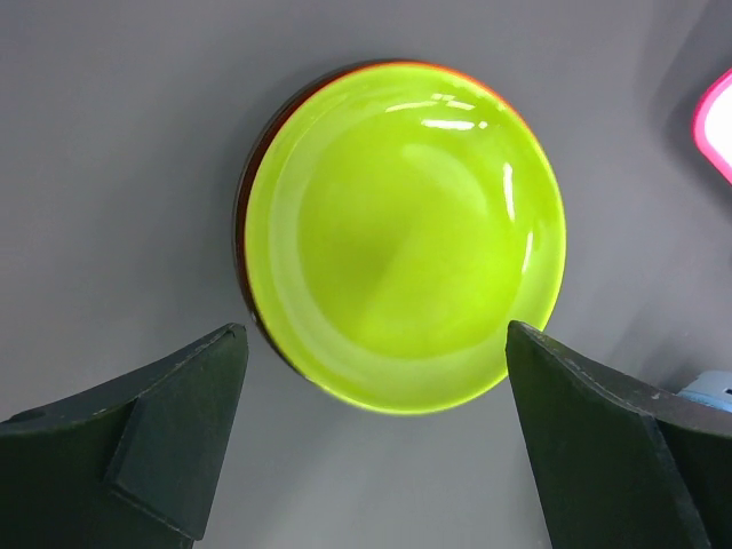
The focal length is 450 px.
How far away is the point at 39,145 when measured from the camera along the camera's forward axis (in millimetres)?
176

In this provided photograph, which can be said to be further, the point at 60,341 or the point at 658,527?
the point at 60,341

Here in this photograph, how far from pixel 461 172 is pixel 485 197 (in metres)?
0.018

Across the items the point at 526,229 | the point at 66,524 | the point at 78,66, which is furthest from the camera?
the point at 526,229

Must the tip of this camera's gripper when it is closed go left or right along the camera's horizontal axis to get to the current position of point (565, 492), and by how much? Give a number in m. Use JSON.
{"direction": "right", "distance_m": 0.044}

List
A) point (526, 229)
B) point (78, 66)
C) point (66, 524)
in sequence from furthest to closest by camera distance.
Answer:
point (526, 229), point (78, 66), point (66, 524)

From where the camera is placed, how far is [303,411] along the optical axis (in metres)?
0.215

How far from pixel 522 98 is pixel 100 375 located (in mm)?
246

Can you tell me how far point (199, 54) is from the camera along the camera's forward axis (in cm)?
19.1

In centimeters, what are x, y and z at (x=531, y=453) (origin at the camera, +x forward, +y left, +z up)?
(12.5, -4.5, -5.0)

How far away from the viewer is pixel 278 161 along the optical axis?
18.1 centimetres

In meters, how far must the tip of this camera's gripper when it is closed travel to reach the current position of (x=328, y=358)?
0.053

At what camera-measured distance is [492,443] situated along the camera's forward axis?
0.811ft

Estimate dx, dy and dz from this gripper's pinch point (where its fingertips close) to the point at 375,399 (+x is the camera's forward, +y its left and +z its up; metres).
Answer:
(0.046, -0.001, -0.035)

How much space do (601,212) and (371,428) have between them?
180mm

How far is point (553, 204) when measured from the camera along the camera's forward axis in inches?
8.52

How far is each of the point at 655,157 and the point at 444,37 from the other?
0.152m

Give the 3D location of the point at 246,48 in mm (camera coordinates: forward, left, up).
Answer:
(196, 56, 100)

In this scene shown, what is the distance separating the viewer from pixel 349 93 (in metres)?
0.187

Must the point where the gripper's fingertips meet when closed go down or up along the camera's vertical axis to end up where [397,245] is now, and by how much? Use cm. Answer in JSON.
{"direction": "up", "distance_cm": 3.3}

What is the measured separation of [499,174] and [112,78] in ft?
0.577

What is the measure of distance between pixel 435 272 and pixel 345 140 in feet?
0.248

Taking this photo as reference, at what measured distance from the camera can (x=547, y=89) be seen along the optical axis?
24.4 cm

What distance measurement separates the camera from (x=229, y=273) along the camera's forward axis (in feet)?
0.658

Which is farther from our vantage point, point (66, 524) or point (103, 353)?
point (103, 353)

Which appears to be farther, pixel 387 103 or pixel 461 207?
pixel 461 207

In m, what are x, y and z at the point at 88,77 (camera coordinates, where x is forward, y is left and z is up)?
(0.180, 0.115, 0.081)
